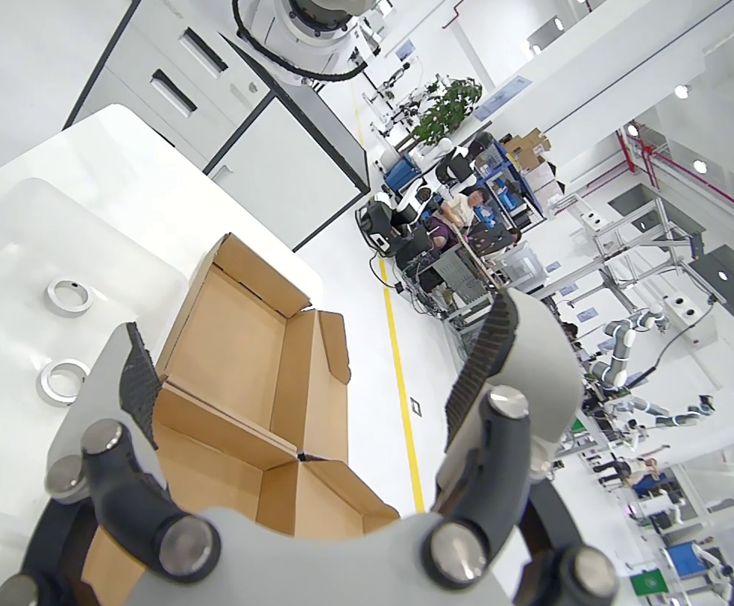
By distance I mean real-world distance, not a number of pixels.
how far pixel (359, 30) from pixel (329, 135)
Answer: My estimate is 28.5 inches.
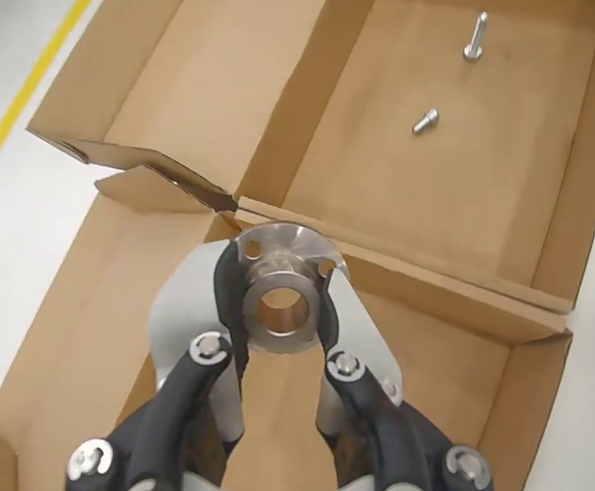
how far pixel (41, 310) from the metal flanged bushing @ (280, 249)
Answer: My estimate is 14.7 inches.
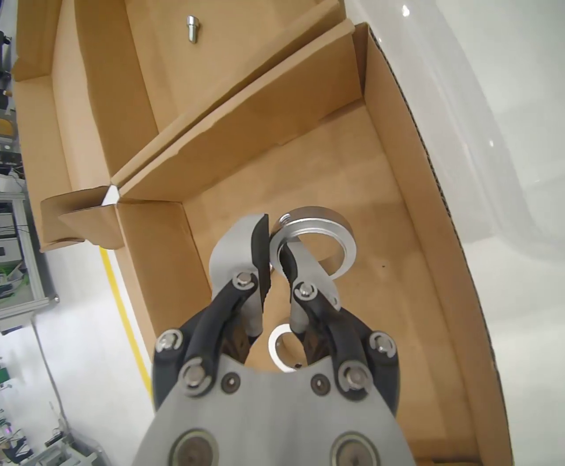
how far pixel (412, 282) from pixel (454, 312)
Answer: My estimate is 1.3 inches.
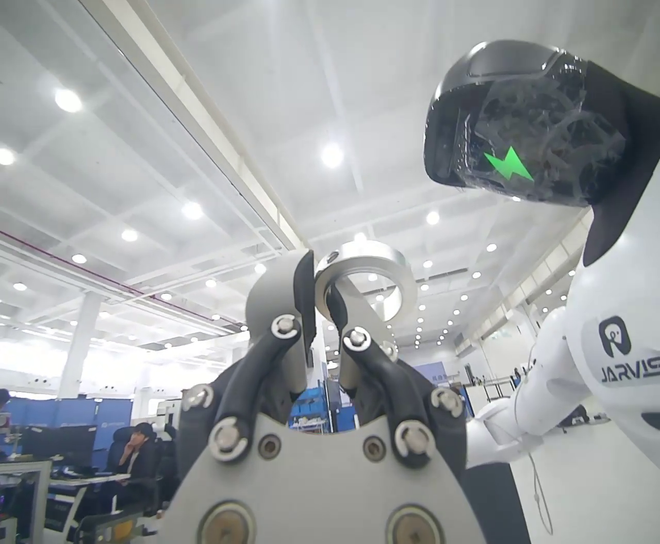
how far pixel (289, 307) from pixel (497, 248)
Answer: My estimate is 344.4 inches.
